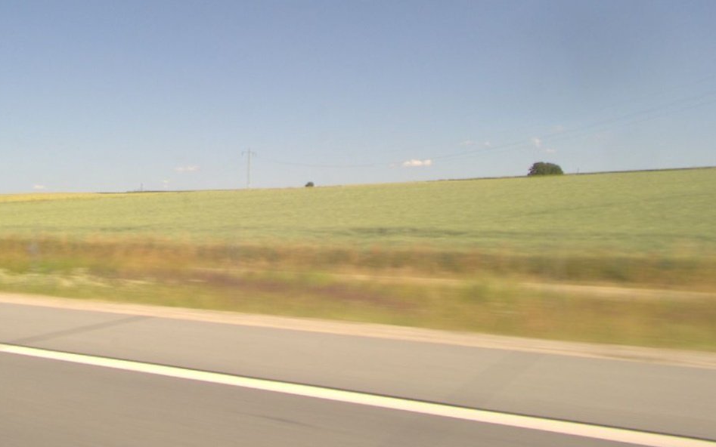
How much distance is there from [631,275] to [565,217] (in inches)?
802

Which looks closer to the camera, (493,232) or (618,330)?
(618,330)

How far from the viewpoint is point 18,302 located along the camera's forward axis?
1119cm

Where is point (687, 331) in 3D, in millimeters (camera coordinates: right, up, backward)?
(3786, -1207, -9294)

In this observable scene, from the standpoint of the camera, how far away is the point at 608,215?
43.4 meters

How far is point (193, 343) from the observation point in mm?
8096

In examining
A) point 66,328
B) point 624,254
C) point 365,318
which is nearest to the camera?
point 66,328

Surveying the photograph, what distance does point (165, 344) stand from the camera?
7.95 meters

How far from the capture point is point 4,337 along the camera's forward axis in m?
8.13

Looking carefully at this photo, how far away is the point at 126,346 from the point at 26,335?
1.48 meters

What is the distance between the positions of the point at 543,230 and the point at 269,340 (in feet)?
89.0

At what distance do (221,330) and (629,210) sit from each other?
4138 centimetres

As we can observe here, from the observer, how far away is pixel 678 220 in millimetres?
38821

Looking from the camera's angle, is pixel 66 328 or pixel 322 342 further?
pixel 66 328

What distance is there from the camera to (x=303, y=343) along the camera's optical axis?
8.23 m

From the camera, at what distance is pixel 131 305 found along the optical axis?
11.2 m

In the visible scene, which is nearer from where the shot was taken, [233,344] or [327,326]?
[233,344]

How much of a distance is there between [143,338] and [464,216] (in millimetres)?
36668

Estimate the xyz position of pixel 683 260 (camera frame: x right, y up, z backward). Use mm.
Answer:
(9049, -977, -22366)

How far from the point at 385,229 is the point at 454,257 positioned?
11.8 meters

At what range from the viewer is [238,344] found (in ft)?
26.5

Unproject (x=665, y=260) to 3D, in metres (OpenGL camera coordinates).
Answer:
(8.76, -0.99, -22.85)

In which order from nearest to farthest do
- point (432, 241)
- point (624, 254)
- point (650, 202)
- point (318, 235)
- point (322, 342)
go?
1. point (322, 342)
2. point (624, 254)
3. point (432, 241)
4. point (318, 235)
5. point (650, 202)
